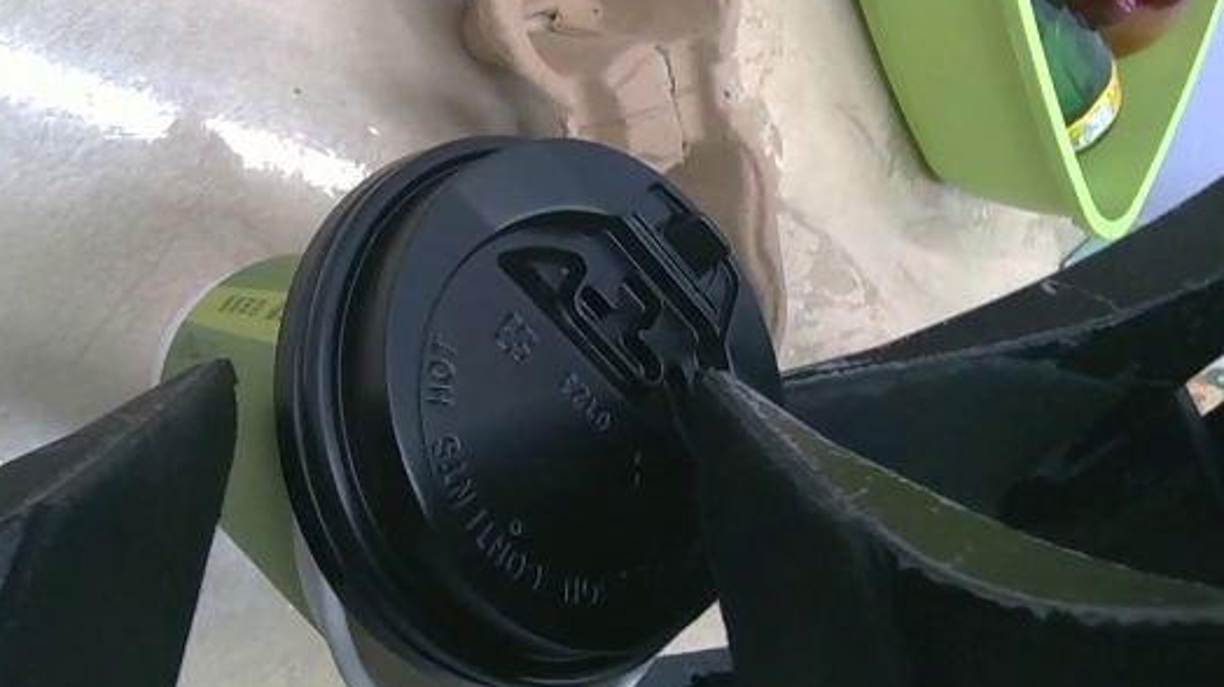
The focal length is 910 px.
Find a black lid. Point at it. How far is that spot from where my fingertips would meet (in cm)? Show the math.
Where the fingertips would meet: at (459, 392), depth ≈ 14.8 cm
Black lid: at (503, 316), depth ≈ 13.0 cm
Forward = object depth - fingertip depth = 13.0 - 14.8 = -1.8 cm
Right of the fingertips ≈ 0.7 cm
Down from the fingertips ≈ -1.4 cm
Total distance = √(forward² + right² + down²) = √((-1.8)² + 0.7² + (-1.4)²) = 2.4 cm
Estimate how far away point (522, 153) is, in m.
0.139
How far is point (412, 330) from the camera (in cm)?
12.1
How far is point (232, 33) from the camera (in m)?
0.222
